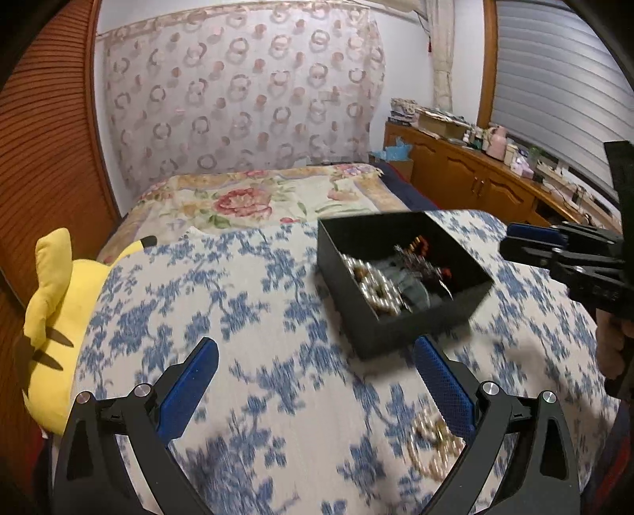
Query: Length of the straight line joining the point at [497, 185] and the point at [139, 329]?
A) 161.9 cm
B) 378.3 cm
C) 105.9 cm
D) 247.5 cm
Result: A)
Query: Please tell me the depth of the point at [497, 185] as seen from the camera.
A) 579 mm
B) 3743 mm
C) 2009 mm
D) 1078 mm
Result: D)
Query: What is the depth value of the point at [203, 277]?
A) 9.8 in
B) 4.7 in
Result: A)
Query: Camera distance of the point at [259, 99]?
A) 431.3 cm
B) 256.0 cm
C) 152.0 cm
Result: C)
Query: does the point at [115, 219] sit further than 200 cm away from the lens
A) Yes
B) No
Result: B)
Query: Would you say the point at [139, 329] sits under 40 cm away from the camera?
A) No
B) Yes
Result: B)
